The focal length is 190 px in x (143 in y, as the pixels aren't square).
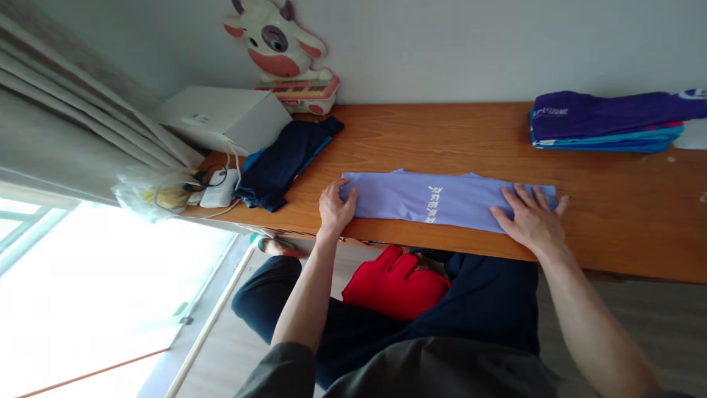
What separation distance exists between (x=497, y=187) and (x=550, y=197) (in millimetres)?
102

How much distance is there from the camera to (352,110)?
2.143ft

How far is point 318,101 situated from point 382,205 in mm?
477

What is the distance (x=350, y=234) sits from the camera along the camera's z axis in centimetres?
43.2

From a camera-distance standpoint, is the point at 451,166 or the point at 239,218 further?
the point at 239,218

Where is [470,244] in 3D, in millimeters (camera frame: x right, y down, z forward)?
(238, 124, 355)

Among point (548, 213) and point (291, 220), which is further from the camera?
point (291, 220)

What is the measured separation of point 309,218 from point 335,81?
0.551m

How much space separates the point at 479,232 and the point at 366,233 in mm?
240

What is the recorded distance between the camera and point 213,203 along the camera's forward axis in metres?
0.551

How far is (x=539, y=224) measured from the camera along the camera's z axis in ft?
0.988

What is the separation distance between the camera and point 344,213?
1.332 feet

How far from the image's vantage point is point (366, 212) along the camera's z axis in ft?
1.415

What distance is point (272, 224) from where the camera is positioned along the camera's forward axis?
1.726 feet

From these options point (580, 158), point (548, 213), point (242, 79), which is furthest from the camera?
point (242, 79)

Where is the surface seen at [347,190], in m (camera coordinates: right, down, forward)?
(-0.013, -0.027, 0.463)

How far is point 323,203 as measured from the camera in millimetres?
428

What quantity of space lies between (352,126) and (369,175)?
0.856 ft

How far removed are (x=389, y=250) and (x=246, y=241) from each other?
2.962ft

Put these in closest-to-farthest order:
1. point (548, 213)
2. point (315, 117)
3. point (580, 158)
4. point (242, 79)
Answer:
1. point (548, 213)
2. point (580, 158)
3. point (315, 117)
4. point (242, 79)

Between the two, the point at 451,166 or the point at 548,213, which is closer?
the point at 548,213

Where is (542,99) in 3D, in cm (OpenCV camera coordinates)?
(46.6, -32.6, 42.2)

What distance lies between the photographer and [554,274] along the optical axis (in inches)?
10.51
